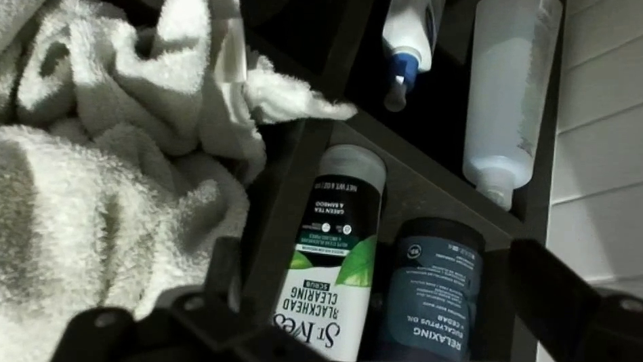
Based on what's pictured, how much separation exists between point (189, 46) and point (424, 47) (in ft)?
0.84

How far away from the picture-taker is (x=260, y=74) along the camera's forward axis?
275mm

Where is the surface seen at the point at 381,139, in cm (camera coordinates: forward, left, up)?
(32.6, -3.8, 2.6)

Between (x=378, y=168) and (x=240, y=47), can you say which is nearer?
(x=240, y=47)

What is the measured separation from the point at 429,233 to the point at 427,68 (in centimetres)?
16.8

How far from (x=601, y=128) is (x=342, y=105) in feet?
0.79

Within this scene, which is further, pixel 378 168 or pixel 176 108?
pixel 378 168

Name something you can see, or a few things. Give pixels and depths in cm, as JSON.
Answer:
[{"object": "white pump bottle", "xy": [415, 15], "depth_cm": 43.8}, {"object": "dark blue bottle", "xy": [432, 286], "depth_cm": 35.2}, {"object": "translucent bottle", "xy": [513, 89], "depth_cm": 41.3}, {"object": "bunched white towel", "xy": [46, 197], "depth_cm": 18.9}]

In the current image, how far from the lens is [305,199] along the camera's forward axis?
11.27 inches

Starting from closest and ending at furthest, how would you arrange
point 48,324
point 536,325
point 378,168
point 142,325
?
point 142,325
point 536,325
point 48,324
point 378,168

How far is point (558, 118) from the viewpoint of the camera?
0.45m

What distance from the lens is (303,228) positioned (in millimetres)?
317

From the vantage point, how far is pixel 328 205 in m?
0.31

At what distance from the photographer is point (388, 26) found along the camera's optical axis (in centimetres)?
44.2

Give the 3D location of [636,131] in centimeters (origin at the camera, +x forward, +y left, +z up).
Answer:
(38.3, -22.8, 3.6)

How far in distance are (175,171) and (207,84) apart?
64mm

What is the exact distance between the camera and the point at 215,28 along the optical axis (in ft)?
0.83

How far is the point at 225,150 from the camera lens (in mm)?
308
